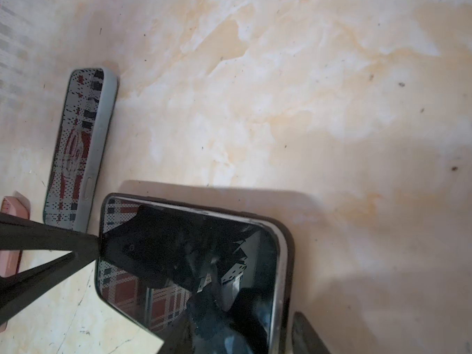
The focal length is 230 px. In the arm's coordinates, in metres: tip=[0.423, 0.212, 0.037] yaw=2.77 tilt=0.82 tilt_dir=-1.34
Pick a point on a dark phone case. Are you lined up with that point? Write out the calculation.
Dark phone case: at (283, 300)
Spot straight below the gripper: (247, 323)
Gap right in the image ≈ 0.016 m
Gap up in the image ≈ 0.009 m
Image right, in the arm's axes = (cos(yaw), sin(yaw)) = (cos(2.77), sin(2.77)) = (-0.932, 0.363)
Image up, in the arm's axes = (-sin(yaw), cos(yaw)) = (-0.363, -0.932)
Move = gap right × image right + gap up × image up = 0.016 × (-0.932, 0.363) + 0.009 × (-0.363, -0.932) = (-0.018, -0.003) m
New position = tip + move = (0.423, 0.212) + (-0.018, -0.003) = (0.405, 0.209) m
Distance to move = √((-0.018)² + (-0.003)²) = 0.018 m
Lined up (within 0.02 m)? 0.018 < 0.02, so yes
